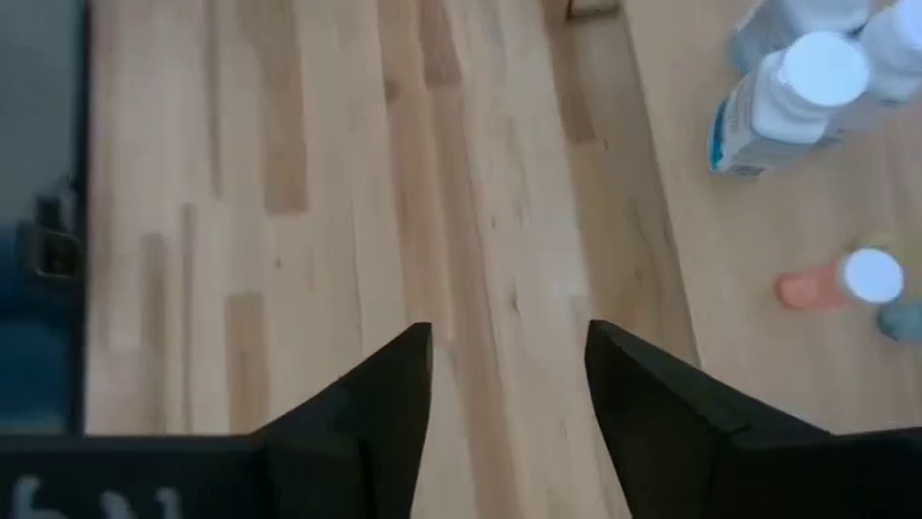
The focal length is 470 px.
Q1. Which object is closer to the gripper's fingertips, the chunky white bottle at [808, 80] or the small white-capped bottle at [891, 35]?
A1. chunky white bottle

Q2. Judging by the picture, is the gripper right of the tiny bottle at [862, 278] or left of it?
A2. left

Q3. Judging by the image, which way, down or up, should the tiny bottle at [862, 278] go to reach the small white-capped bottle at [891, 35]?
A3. up

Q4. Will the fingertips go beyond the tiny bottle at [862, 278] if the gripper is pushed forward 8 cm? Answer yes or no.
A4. No.

